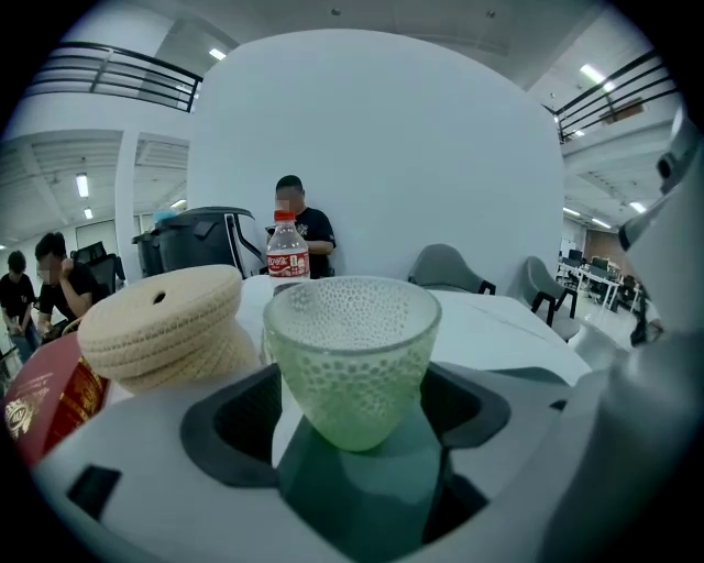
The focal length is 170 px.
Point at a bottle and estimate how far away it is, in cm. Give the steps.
Location: (287, 249)
Edge pixels: (267, 252), (307, 249)
Size in the image = sqrt((307 - 267)**2 + (252 - 249)**2) = 40 px
True size ~ 5.4 cm
Depth = focal length * true size / size in the image = 170 * 5.4 / 40 = 23.0 cm
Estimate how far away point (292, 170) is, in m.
1.108
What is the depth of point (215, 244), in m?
0.820
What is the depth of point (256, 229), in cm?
117.8
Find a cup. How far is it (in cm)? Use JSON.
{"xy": [353, 337], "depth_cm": 12.6}
